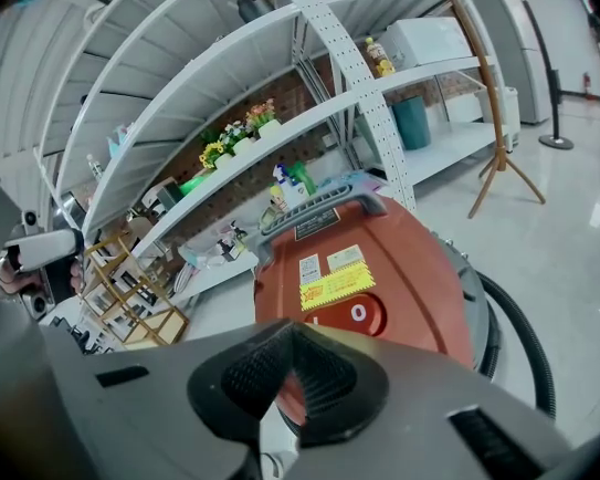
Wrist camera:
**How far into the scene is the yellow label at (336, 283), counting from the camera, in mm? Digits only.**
132

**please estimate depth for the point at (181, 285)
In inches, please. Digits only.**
40.5

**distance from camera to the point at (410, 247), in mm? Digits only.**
121

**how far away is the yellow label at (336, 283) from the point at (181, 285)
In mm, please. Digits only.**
1288

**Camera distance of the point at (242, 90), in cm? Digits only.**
83.7

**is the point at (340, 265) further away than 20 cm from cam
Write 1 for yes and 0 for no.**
0

